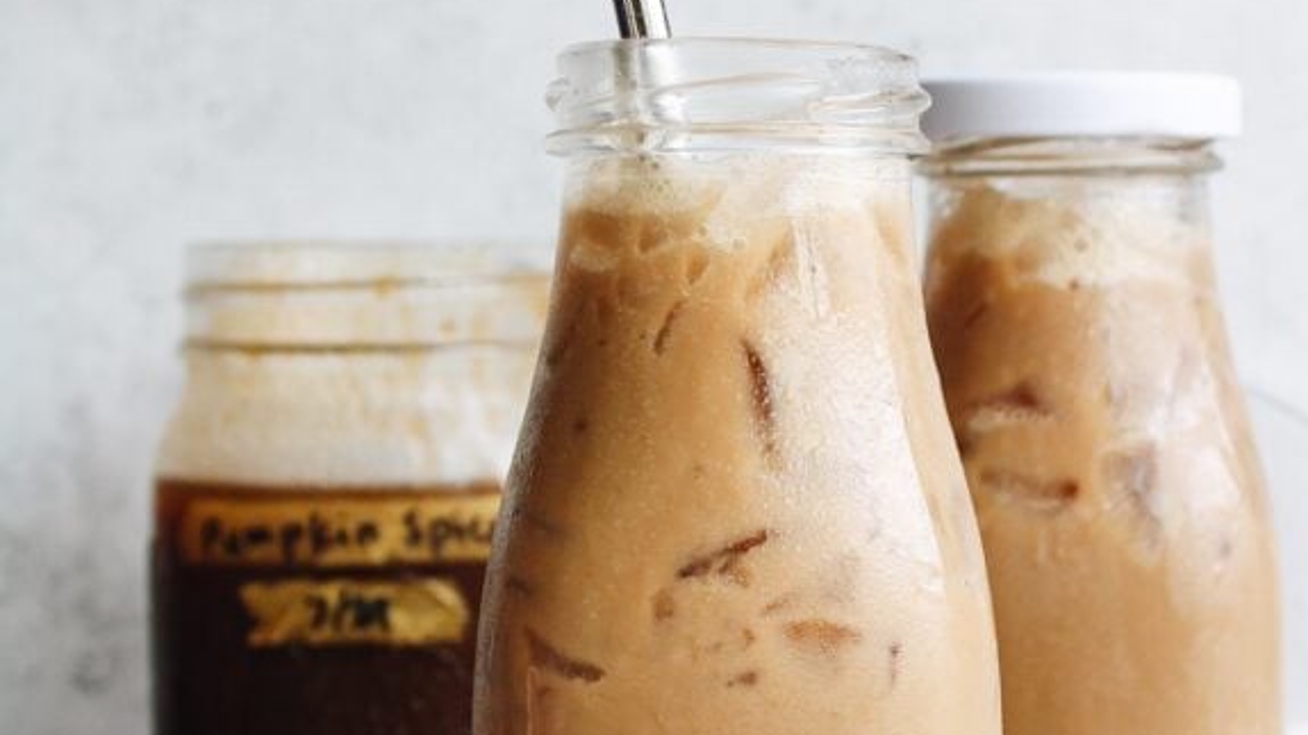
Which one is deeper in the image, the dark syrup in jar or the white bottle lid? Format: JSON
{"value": "dark syrup in jar"}
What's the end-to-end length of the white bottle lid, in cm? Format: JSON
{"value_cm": 4.6}
